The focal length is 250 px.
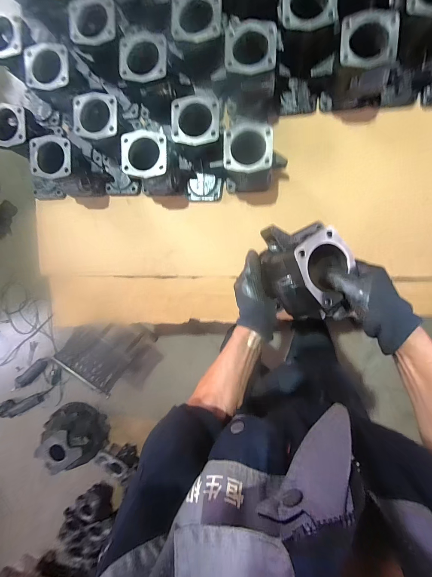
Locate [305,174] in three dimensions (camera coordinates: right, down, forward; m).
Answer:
(0.229, -0.291, 0.633)

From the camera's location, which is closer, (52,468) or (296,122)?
(296,122)

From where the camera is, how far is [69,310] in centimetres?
76.6

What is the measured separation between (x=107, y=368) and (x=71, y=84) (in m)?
1.069

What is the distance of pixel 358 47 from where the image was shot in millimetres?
473

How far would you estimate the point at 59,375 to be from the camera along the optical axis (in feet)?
4.929

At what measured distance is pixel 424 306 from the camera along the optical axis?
0.629m

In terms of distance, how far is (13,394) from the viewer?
1524 millimetres

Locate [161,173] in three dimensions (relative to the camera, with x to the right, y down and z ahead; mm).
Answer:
(-120, -252, 547)

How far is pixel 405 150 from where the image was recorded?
1.986 ft

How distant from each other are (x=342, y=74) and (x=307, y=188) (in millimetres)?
231

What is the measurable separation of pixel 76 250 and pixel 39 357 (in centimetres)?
116.3

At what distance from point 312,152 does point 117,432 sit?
1.685m

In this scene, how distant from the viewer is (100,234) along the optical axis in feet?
2.344

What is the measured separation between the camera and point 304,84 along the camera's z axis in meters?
0.583

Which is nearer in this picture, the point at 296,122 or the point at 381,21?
the point at 381,21

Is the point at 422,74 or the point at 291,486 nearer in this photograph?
the point at 291,486

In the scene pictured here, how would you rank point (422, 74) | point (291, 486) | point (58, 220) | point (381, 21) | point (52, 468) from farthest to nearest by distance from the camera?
1. point (52, 468)
2. point (58, 220)
3. point (422, 74)
4. point (381, 21)
5. point (291, 486)

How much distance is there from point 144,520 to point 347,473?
16.6 centimetres

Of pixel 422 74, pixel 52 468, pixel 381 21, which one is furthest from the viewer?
pixel 52 468

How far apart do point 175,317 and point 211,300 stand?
116 millimetres

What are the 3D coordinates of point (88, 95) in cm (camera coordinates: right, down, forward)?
(-27.4, -41.4, 53.3)

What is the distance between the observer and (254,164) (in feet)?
1.691
